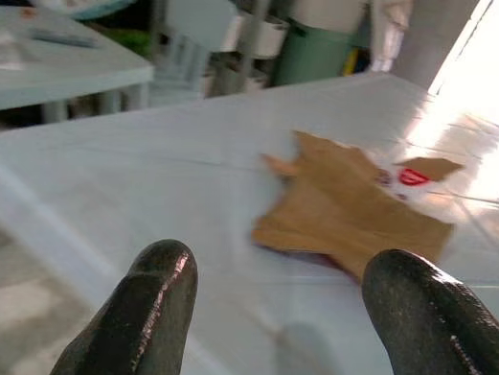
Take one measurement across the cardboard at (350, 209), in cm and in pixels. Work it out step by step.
Actual size ≈ 10.5 cm
Endpoints: (287, 188), (444, 242)
Size in pixels = √((444 − 287)² + (242 − 188)²) = 166 px
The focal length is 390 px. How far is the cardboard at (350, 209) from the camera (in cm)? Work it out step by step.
Depth = focal length × actual size ÷ size in pixels = 390 × 10.5 ÷ 166 = 24.7 cm
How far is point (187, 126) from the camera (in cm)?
30.4
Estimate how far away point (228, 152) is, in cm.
28.9
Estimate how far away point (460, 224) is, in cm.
31.4
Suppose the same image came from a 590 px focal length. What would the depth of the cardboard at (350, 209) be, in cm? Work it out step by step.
Depth = focal length × actual size ÷ size in pixels = 590 × 10.5 ÷ 166 = 37.3 cm
